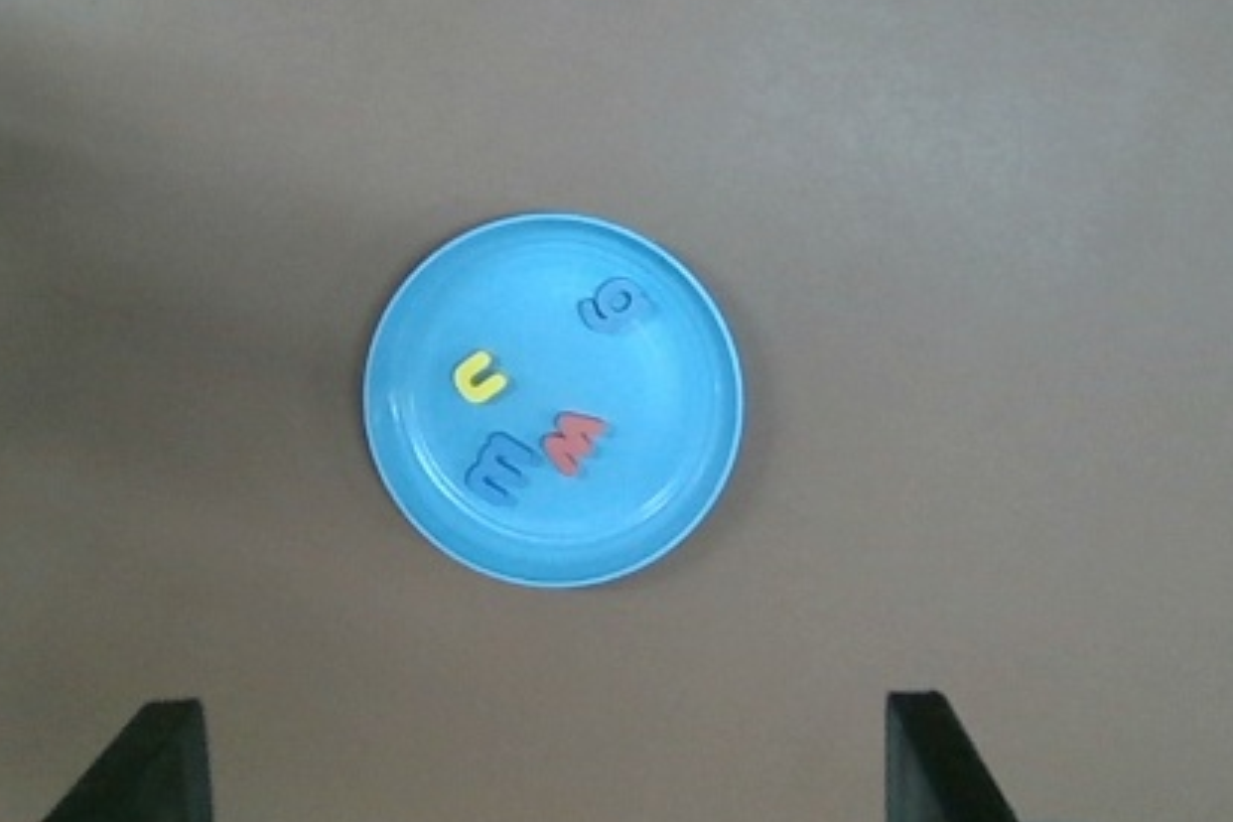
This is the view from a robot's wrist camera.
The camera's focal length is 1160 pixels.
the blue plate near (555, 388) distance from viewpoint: 61.8 cm
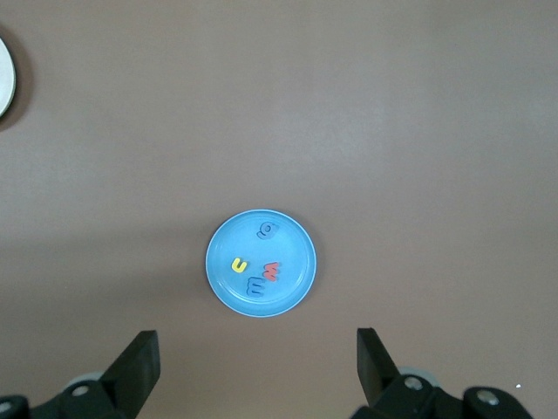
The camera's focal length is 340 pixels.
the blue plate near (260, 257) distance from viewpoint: 62.3 cm
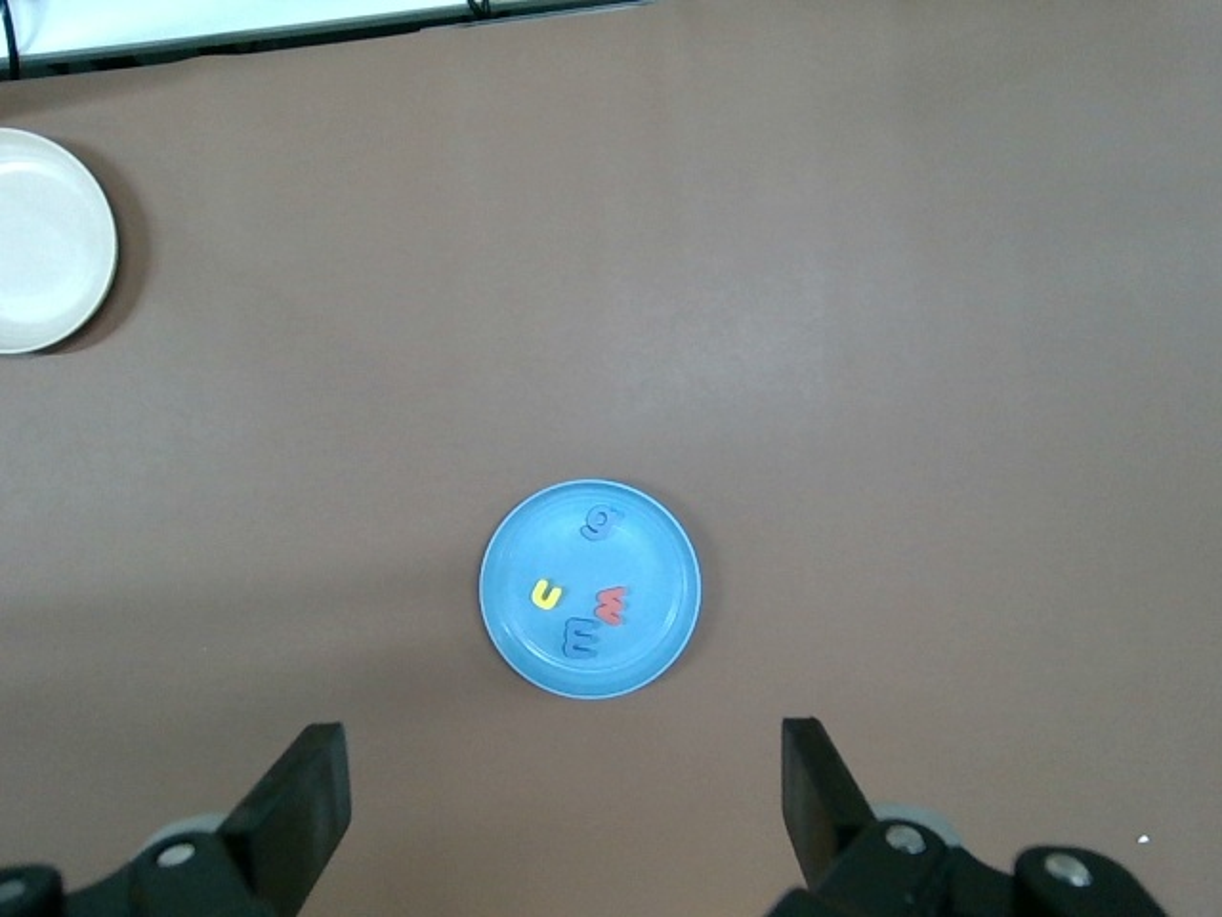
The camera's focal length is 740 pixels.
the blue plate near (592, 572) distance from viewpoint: 68.0 cm
